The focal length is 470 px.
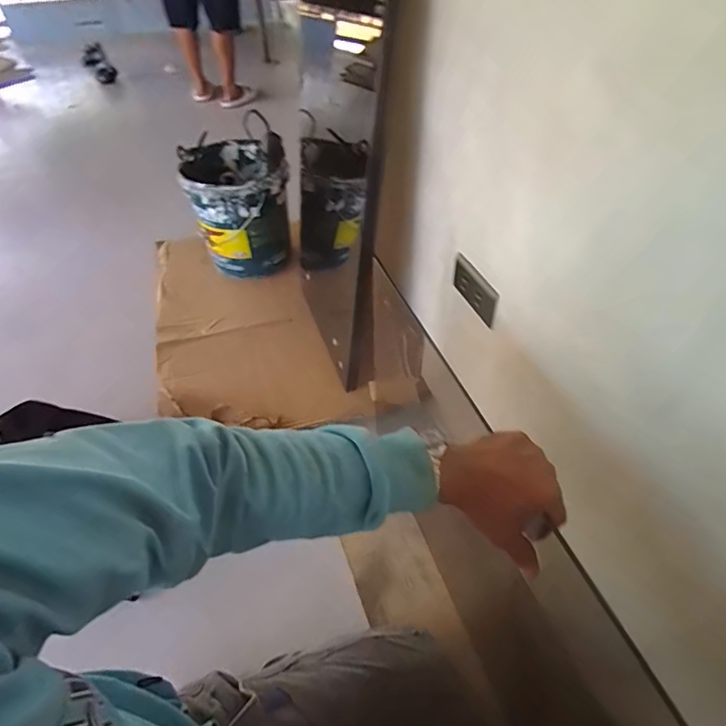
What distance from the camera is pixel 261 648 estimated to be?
0.86 m

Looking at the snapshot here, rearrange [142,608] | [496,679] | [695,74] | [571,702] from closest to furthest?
1. [695,74]
2. [571,702]
3. [496,679]
4. [142,608]

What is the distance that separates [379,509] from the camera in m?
0.41

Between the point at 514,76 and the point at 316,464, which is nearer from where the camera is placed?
the point at 316,464

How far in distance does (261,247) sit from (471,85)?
0.97 metres

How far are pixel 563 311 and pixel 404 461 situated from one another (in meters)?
0.29

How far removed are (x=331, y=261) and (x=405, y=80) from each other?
94.7 centimetres

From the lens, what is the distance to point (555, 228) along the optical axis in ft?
1.76

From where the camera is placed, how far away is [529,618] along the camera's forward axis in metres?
0.78

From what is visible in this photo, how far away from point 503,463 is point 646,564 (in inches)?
9.17

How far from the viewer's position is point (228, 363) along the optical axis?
1197mm

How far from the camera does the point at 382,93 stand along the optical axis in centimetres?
72.2

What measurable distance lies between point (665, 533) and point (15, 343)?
1777mm

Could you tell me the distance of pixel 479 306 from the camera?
2.437ft

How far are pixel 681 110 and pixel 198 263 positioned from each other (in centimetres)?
145.4

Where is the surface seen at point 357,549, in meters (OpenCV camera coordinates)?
(-0.011, 0.353, 0.884)

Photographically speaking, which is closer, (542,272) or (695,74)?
(695,74)

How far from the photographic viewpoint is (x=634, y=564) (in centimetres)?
52.9

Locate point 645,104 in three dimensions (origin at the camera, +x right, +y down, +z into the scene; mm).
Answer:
(234, -215, 387)

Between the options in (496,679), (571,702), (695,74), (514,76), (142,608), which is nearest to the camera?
(695,74)

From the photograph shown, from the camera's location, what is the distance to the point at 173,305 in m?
1.44

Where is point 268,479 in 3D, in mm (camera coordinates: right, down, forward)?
(-74, 91, 365)
